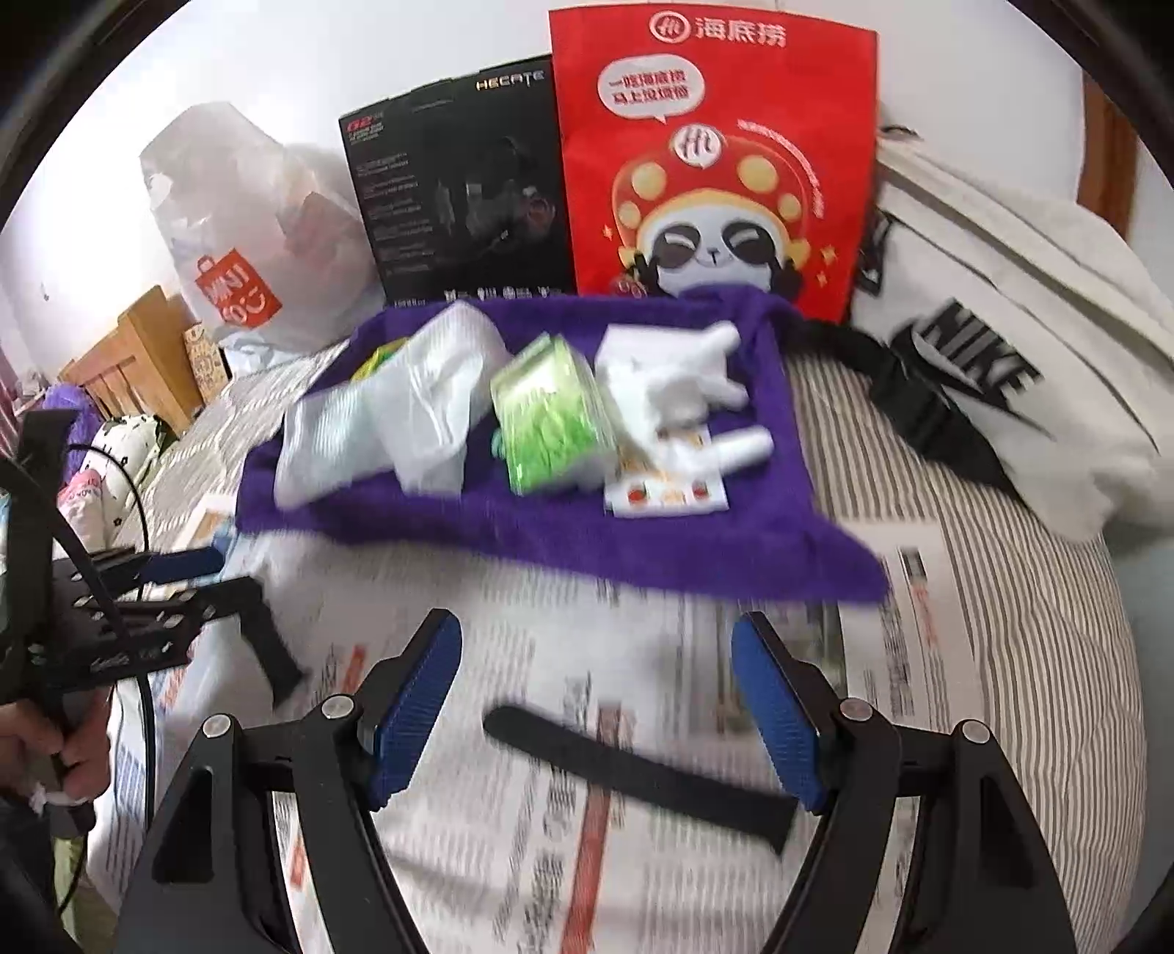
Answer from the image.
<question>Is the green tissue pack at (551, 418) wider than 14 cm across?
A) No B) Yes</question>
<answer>A)</answer>
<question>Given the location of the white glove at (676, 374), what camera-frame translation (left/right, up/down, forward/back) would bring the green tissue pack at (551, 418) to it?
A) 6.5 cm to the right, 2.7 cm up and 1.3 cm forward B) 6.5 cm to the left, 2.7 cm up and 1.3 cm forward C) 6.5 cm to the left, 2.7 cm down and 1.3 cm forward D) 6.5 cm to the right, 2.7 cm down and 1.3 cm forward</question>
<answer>A)</answer>
